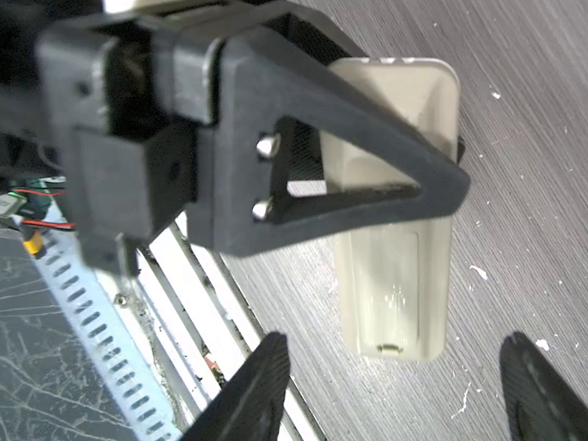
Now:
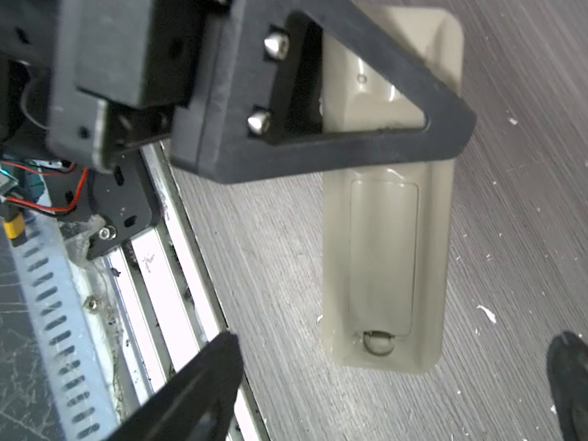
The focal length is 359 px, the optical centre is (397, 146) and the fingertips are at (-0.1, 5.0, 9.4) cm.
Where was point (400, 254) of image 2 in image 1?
[406, 285]
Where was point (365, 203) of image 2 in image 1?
[370, 245]
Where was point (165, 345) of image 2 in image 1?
[194, 326]
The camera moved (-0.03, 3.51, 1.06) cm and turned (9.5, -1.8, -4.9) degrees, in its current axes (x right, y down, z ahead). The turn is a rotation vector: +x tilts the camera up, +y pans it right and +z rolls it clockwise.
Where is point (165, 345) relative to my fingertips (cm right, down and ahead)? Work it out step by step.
Same point in image 1: (194, 326)
Lens distortion: small
With the camera's turn undone = (194, 326) rotated by (-9.5, 1.8, 4.9) degrees = (171, 383)
Shift in y = 383 - 345 = 38 px
Pixels from centre = 383 - 146 = 237 px
Depth = (focal length * move down - pixels from centre * move ahead) / shift = (359 * 3.51 - 237 * 1.06) / 38 = (1260.09 - 251.22) / 38 = 1008.87 / 38 = 26.5 cm
Right of the camera: about -17.0 cm
Down from the camera: about 13.8 cm
Offset = (right, down, depth) - fingertips = (-17.0, 13.8, 26.5) - (-0.1, 5.0, 9.4) = (-16.9, 8.8, 17.1) cm
Between the fingers? no
